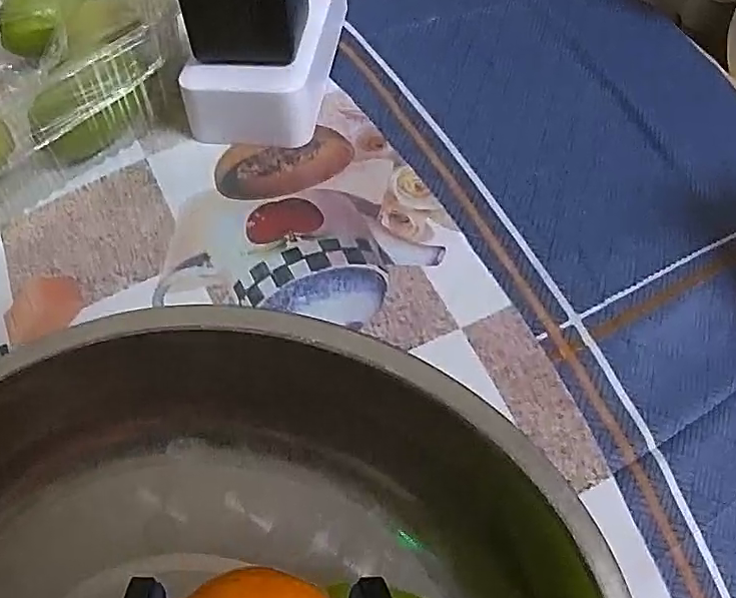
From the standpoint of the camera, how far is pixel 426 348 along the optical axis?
188 millimetres

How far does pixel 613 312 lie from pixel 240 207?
0.13m

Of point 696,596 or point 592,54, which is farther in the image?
point 592,54

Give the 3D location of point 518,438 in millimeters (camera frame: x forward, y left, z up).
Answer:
(141, -36, -32)

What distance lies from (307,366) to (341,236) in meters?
0.07

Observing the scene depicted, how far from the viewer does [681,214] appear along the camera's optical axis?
22.3cm

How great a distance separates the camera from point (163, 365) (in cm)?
15.8

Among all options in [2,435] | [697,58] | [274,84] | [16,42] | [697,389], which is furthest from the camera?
[697,58]

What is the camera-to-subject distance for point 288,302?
0.640 ft

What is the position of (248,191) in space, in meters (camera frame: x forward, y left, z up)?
(0.221, 0.042, 0.040)

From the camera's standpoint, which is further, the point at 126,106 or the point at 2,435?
the point at 126,106

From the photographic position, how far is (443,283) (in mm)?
200

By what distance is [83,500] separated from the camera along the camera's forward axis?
0.16 metres

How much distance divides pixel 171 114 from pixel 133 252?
7.1 cm

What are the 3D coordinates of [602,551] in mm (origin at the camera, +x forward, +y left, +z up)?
(127, -57, -54)

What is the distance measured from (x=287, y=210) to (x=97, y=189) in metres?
0.08

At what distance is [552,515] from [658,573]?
0.05 meters

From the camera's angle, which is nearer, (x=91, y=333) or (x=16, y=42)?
(x=91, y=333)

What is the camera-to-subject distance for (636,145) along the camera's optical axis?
24.2cm

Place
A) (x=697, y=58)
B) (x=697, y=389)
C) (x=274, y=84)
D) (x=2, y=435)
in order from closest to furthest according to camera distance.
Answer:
(x=2, y=435)
(x=697, y=389)
(x=274, y=84)
(x=697, y=58)

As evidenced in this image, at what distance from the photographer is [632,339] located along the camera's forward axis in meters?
0.19

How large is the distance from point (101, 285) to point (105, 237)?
0.02m

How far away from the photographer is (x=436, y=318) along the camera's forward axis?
194 millimetres
